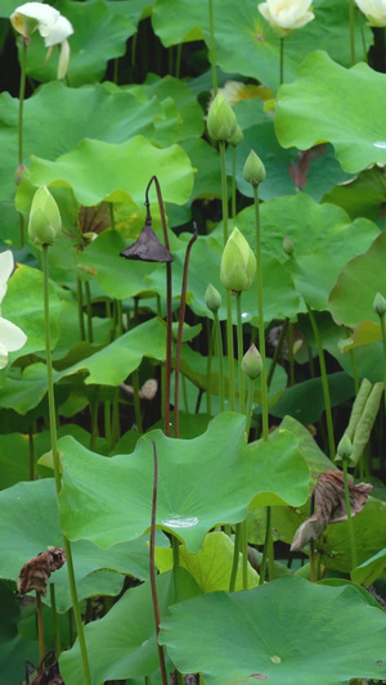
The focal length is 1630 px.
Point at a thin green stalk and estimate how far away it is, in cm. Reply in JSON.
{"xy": [229, 297], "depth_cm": 321.7}
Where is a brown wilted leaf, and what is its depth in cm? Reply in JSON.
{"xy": [330, 505], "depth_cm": 309.5}
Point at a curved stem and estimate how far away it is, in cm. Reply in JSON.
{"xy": [179, 338], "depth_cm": 298.9}
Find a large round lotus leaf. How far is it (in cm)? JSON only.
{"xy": [178, 485], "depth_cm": 286.7}
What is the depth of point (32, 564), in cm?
290.5
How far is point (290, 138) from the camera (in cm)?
400.0
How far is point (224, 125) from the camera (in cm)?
316.4
